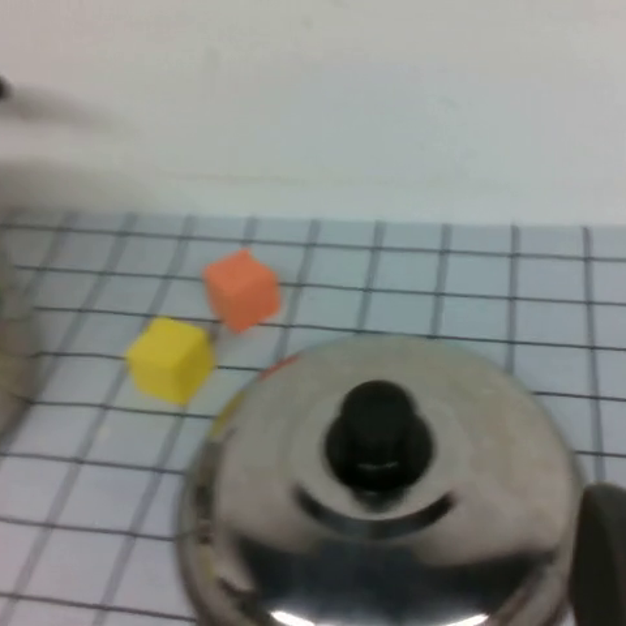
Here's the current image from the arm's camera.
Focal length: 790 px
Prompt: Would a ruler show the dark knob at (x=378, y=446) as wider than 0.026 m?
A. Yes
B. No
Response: A

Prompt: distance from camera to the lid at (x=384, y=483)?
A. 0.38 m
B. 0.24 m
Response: A

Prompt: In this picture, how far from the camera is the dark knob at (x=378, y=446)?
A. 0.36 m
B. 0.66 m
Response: A

